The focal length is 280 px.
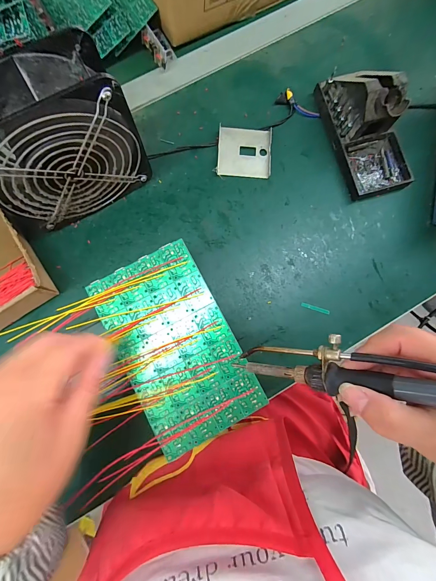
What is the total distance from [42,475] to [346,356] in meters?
0.19

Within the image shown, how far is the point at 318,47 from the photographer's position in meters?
0.40

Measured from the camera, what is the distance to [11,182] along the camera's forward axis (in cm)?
24.6

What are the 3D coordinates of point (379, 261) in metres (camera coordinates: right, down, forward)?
(0.205, -0.037, 0.355)

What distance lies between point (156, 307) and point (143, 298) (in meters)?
0.02

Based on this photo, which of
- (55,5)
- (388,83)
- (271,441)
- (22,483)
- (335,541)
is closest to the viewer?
(22,483)

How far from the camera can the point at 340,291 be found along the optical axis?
34.8 centimetres

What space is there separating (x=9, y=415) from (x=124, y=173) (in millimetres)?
258

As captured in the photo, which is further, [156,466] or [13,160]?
[156,466]

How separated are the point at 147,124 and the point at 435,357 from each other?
40.1cm

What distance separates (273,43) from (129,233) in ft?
1.12

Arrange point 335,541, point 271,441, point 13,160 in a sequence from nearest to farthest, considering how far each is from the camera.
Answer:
point 335,541, point 13,160, point 271,441

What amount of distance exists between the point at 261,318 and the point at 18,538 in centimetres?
26.6

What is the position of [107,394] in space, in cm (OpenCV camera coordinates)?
(-9.7, 9.2, 24.7)

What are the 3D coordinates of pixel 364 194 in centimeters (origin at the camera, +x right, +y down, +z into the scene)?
(18.4, -12.1, 35.1)

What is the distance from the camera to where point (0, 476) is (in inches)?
5.67

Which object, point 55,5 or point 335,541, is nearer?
point 335,541

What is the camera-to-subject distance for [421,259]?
1.174 ft

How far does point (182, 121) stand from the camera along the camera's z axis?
375mm

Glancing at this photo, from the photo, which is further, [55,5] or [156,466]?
[55,5]

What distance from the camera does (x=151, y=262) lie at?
0.892 ft

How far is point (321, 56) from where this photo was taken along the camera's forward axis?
393 millimetres

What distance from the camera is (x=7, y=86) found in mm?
205
